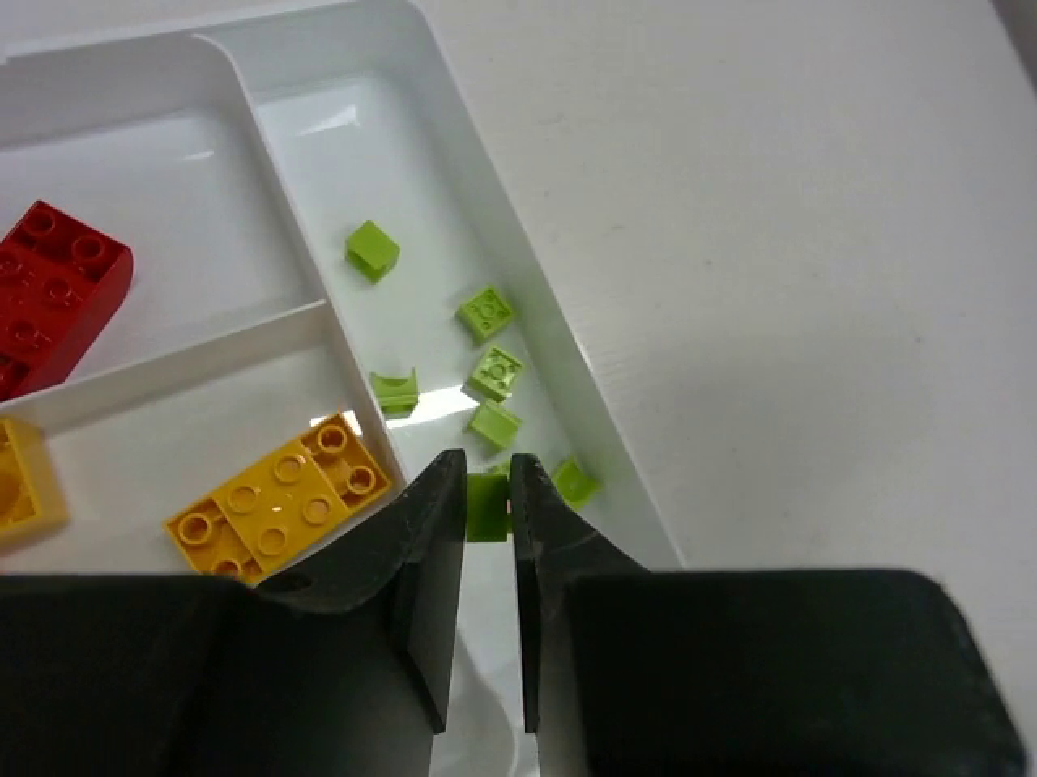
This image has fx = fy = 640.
If I poke the yellow brick near (29, 494) on its right side, will it slide toward the centre of the photo?
=> no
Suppose the green brick near (373, 251) is centered in the frame; which way should the camera turn to center the yellow brick near (29, 494) instead, left or right?
=> left
